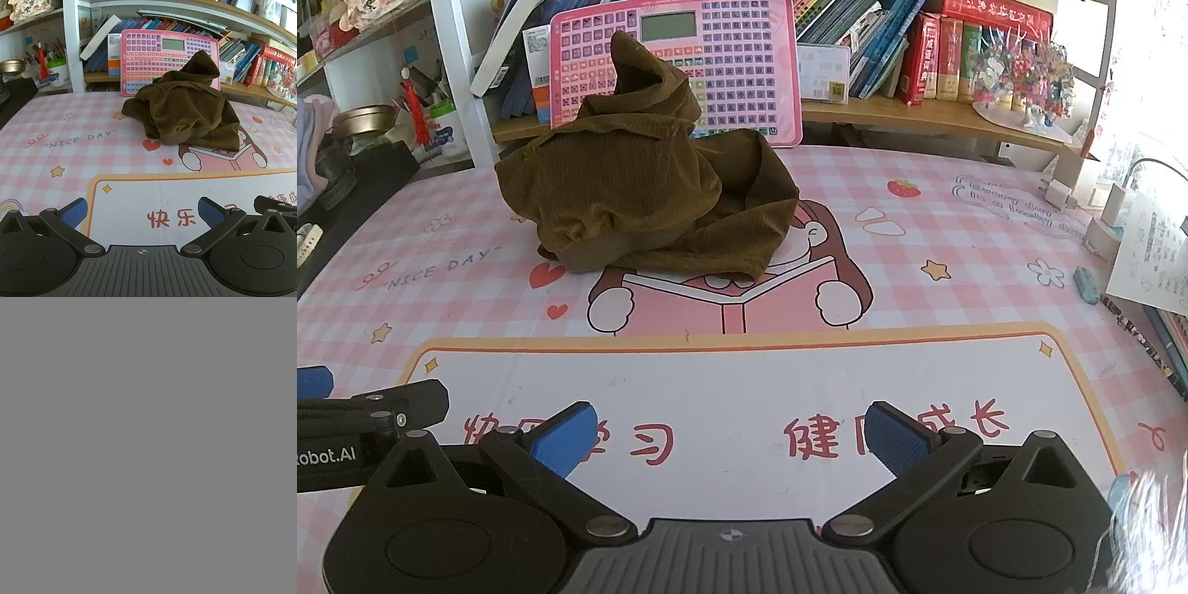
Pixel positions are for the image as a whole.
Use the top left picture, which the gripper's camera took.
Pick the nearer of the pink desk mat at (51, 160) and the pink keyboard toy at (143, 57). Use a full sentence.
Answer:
Checking the pink desk mat at (51, 160) against the pink keyboard toy at (143, 57), the one with less depth is the pink desk mat.
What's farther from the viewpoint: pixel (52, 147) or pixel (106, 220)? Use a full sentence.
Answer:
Of pixel (52, 147) and pixel (106, 220), the one with the larger depth is pixel (52, 147).
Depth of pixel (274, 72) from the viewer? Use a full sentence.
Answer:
Looking through the camera, pixel (274, 72) is about 49.0 centimetres away.
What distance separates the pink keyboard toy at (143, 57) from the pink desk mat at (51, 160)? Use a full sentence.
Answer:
The direct distance between the pink keyboard toy at (143, 57) and the pink desk mat at (51, 160) works out to 37.0 centimetres.
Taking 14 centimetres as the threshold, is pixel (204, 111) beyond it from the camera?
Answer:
Yep
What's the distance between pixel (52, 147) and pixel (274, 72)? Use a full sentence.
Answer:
From pixel (52, 147) to pixel (274, 72) it is 77.8 centimetres.
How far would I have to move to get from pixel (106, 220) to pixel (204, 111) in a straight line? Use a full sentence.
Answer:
Measured in 3D, the distance from pixel (106, 220) to pixel (204, 111) is 22.7 centimetres.
